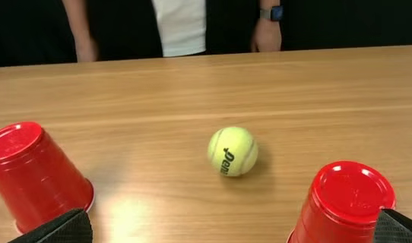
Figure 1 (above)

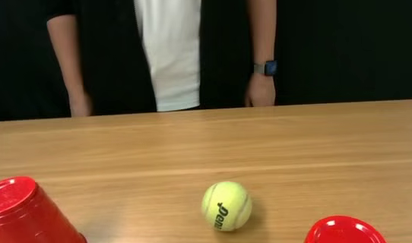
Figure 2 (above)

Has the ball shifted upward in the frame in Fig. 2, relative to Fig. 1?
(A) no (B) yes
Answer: (A)
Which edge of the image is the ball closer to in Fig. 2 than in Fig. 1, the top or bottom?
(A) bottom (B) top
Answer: (A)
